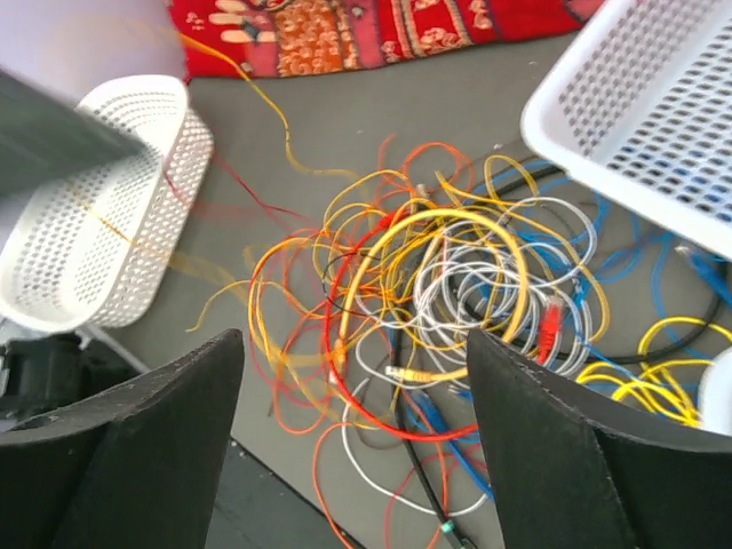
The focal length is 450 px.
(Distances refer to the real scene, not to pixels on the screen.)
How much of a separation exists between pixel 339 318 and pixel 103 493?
1.327 ft

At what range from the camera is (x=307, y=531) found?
412mm

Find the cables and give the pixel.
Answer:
(435, 286)

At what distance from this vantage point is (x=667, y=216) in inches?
11.06

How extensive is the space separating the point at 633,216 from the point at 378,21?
1.166 ft

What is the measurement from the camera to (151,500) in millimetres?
83

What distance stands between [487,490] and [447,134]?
0.358 metres

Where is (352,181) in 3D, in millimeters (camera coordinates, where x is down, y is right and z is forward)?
(-114, -15, 525)

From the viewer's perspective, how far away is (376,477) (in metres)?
0.406

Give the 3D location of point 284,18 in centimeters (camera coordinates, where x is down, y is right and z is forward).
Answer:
(-33.6, -10.6, 57.6)

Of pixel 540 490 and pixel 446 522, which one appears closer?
pixel 540 490

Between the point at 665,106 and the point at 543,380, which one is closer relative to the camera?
the point at 543,380

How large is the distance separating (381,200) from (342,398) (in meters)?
0.217

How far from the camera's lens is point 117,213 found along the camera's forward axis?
671mm

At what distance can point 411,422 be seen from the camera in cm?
40.7

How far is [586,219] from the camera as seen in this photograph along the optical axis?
40.0 centimetres

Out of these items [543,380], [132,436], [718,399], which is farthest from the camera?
[718,399]

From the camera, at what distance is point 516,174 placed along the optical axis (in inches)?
17.59
